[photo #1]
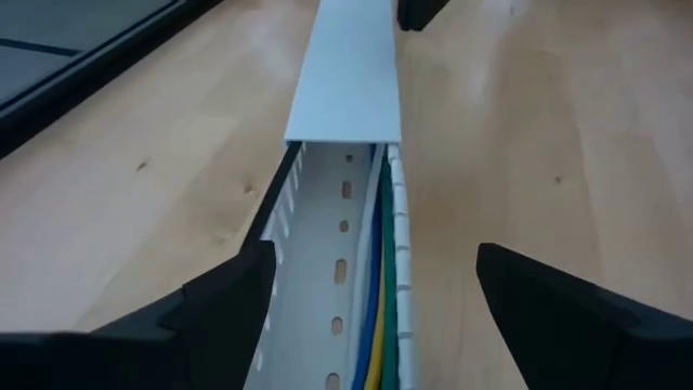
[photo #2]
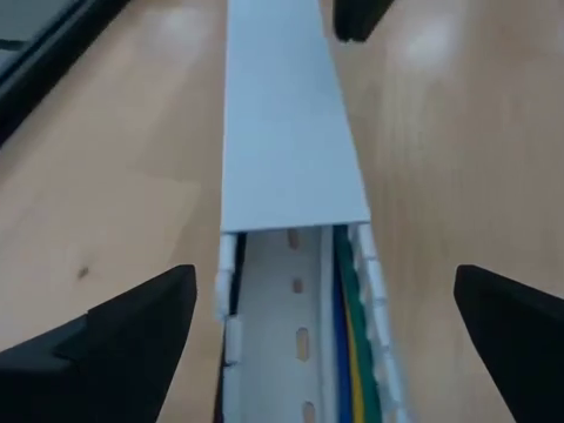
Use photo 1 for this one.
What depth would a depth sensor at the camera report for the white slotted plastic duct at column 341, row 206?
Roughly 7.2 inches.
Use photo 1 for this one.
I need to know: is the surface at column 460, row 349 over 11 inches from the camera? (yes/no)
No
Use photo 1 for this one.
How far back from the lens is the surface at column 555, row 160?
The depth is 8.1 inches.
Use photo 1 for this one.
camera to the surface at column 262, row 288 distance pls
3.8 inches from the camera.
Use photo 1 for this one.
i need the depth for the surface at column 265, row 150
Close to 8.4 inches.
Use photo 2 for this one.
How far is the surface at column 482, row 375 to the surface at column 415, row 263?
approx 2.0 inches
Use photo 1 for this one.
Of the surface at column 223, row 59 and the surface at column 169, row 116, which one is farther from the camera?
The farther one is the surface at column 223, row 59.
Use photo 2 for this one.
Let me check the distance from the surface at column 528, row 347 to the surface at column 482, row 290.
They're about 0.7 inches apart.
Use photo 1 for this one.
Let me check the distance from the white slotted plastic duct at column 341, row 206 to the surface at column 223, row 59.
It's about 7.4 inches.
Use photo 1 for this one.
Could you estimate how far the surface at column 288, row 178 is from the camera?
Its depth is about 5.6 inches.
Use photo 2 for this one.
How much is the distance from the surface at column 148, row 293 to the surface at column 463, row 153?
Close to 7.2 inches.
